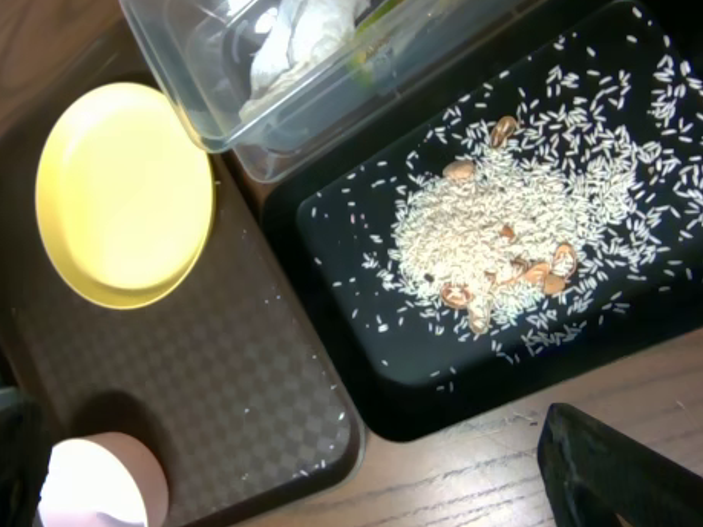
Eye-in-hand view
- Is 13 centimetres more than the distance from the fingertips to the black tray at (403, 403)?
- no
